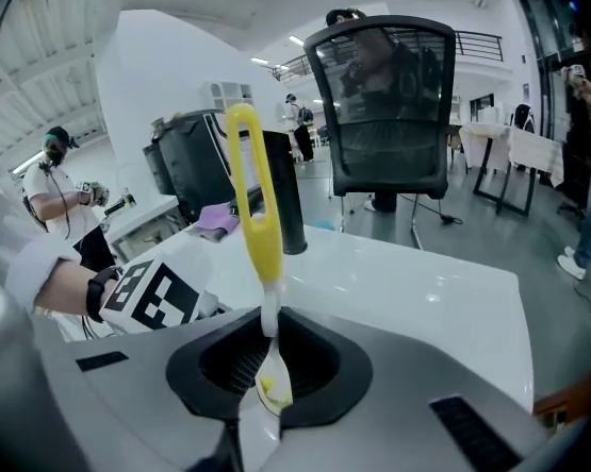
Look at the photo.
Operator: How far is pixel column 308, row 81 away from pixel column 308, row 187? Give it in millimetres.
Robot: 3656 mm.
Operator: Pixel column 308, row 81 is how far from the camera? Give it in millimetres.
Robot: 3222 mm.
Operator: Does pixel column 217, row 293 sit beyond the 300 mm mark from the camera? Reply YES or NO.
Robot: NO.
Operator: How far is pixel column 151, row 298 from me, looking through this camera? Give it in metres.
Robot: 0.091 m.
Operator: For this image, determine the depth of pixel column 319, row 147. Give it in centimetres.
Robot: 355.7 cm.
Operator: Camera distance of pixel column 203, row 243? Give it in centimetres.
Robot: 34.3 cm.
